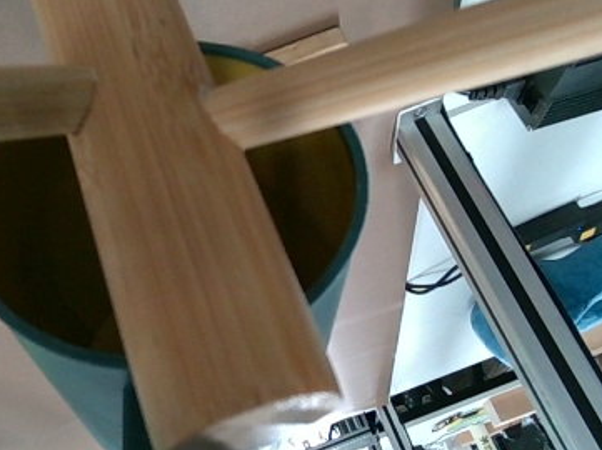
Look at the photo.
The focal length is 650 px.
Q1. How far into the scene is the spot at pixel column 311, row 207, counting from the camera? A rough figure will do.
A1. roughly 0.16 m

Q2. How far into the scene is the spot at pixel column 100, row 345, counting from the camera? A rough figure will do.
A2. roughly 0.18 m

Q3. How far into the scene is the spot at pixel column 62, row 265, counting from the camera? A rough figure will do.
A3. roughly 0.16 m

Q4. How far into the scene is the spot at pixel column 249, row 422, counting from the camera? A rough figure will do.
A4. roughly 0.07 m

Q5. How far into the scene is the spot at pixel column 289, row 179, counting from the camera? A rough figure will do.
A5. roughly 0.16 m

